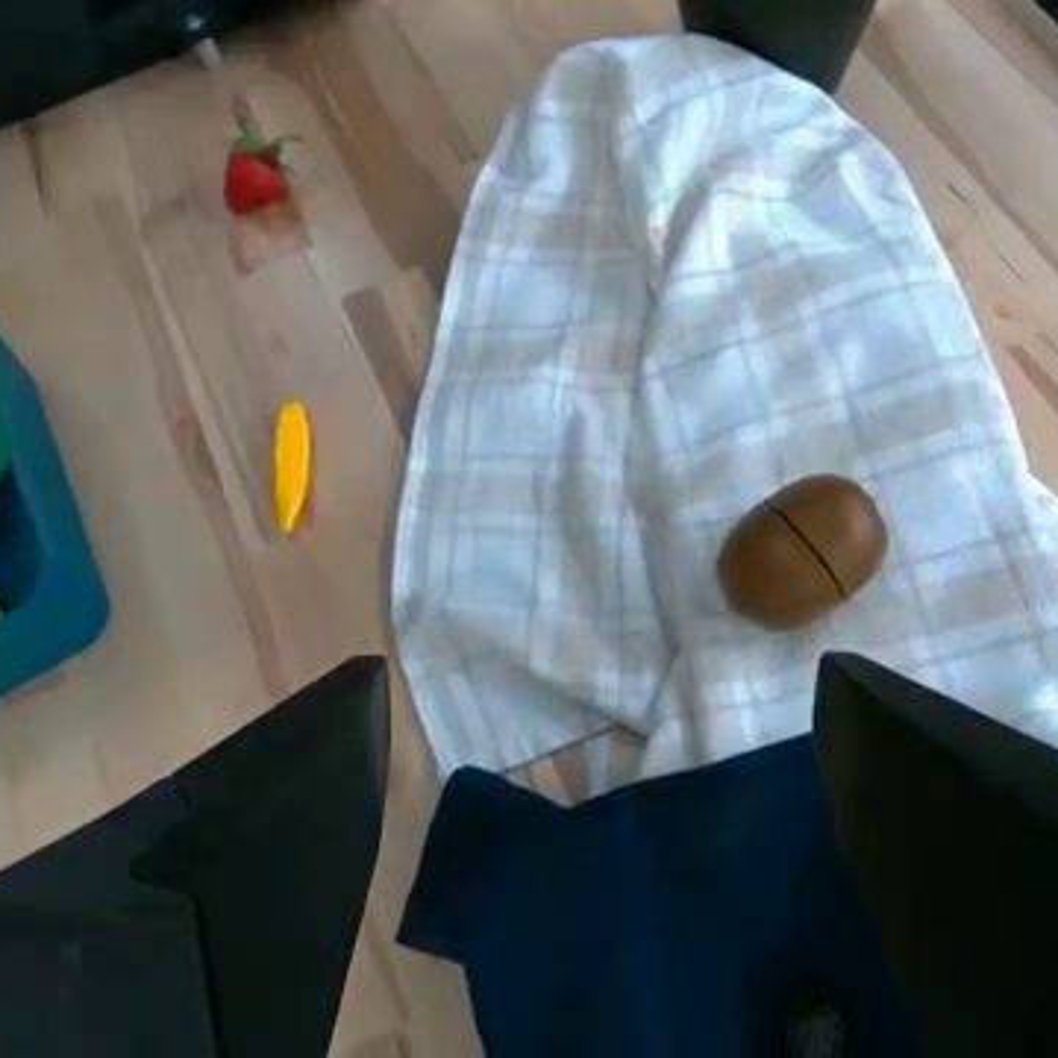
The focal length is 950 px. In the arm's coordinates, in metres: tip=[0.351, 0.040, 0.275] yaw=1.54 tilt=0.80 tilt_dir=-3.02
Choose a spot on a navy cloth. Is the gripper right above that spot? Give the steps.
Navy cloth: pixel (645, 915)
Where the gripper would land: (662, 869)
Gap right in the picture ≈ -0.007 m
Gap up in the picture ≈ -0.014 m
Picture right, in the arm's axes = (cos(yaw), sin(yaw)) = (cos(1.54), sin(1.54)) = (0.031, 1.000)
Picture up, in the arm's axes = (-sin(yaw), cos(yaw)) = (-1.000, 0.031)
Move = gap right × picture right + gap up × picture up = -0.007 × (0.031, 1.000) + (-0.014) × (-1.000, 0.031) = (0.014, -0.007) m
Target = tip + move = (0.351, 0.040) + (0.014, -0.007) = (0.365, 0.033) m
Length of the move = √(0.014² + (-0.007)²) = 0.016 m
Lined up (within 0.02 m)? 0.016 < 0.02, so yes
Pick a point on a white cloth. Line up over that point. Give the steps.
White cloth: pixel (712, 342)
Where the gripper would land: (662, 869)
Gap right in the picture ≈ 0.035 m
Gap up in the picture ≈ 0.226 m
Picture right, in the arm's axes = (cos(yaw), sin(yaw)) = (cos(1.54), sin(1.54)) = (0.031, 1.000)
Picture up, in the arm's axes = (-sin(yaw), cos(yaw)) = (-1.000, 0.031)
Move = gap right × picture right + gap up × picture up = 0.035 × (0.031, 1.000) + 0.226 × (-1.000, 0.031) = (-0.225, 0.042) m
Target = tip + move = (0.351, 0.040) + (-0.225, 0.042) = (0.126, 0.082) m
Length of the move = √((-0.225)² + 0.042²) = 0.229 m
Already lined up (within 0.02 m)? 0.229 ≥ 0.02, so no
